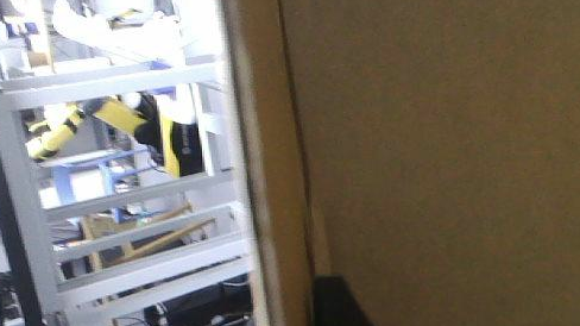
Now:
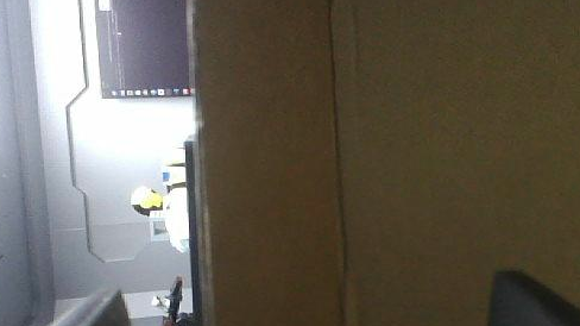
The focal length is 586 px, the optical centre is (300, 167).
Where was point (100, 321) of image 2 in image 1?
on the gripper
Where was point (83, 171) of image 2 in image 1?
out of view
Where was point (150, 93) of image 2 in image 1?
out of view
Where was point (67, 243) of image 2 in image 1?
out of view
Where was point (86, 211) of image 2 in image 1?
out of view
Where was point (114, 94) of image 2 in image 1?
out of view
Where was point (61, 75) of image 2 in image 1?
out of view
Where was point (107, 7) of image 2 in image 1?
out of view
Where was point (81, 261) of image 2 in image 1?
out of view
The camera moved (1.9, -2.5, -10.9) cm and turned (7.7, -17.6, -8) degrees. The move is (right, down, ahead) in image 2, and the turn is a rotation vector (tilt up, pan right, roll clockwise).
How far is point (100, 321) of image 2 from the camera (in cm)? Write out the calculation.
Match in image 1: it moves with the camera, so can't triangulate
Estimated depth ≈ 10.4 cm
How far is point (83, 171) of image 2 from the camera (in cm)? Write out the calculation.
Match in image 1: out of view, so can't triangulate
Estimated depth ≈ 524.9 cm
